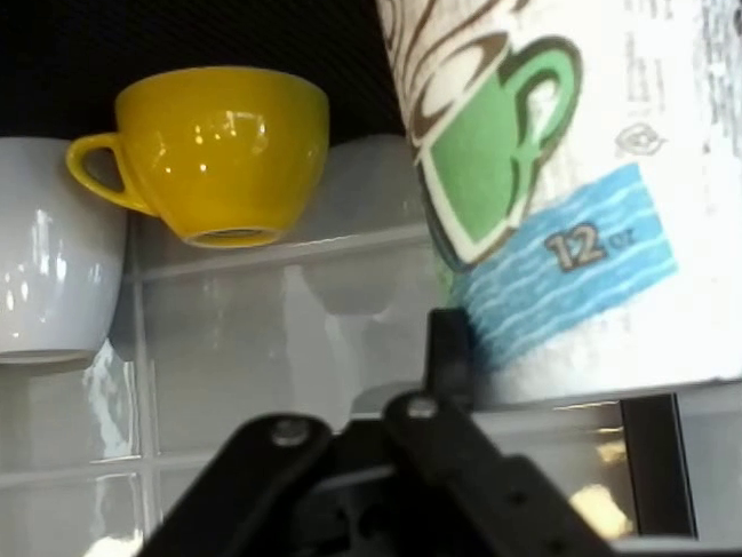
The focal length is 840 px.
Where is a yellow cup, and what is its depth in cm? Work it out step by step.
Position in the image: (218, 143)
Edge pixels: (120, 94), (310, 195)
Apparent size = √((310 - 120)² + (195 - 94)²) = 215 px
Physical size ≈ 8.8 cm
Depth = focal length · physical size / apparent size = 840 · 8.8 / 215 = 34.4 cm
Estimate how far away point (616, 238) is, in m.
0.146
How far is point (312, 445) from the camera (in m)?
0.113
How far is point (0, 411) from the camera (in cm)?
48.0
